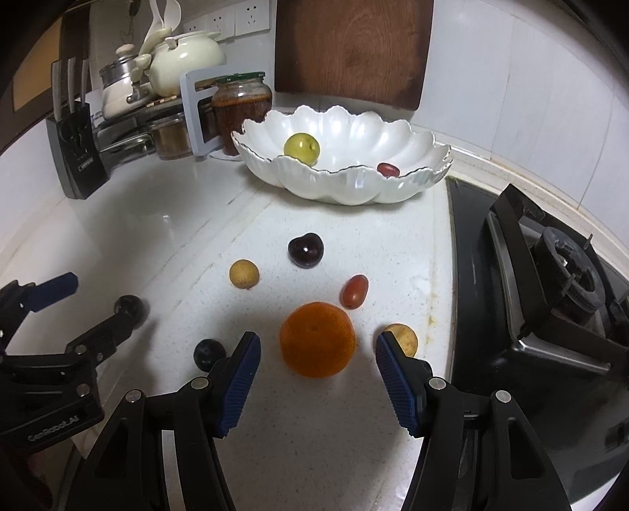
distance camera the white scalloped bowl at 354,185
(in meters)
It's about 0.201 meters away.
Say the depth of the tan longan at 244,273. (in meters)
Depth: 0.174 meters.
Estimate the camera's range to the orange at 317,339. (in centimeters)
Looks like 12.4 centimeters.
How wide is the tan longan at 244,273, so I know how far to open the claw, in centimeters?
It's about 2.4 centimeters across.
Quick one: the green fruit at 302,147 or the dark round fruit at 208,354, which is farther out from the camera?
Looks like the green fruit.
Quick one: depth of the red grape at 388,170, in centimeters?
Around 29.4 centimeters.
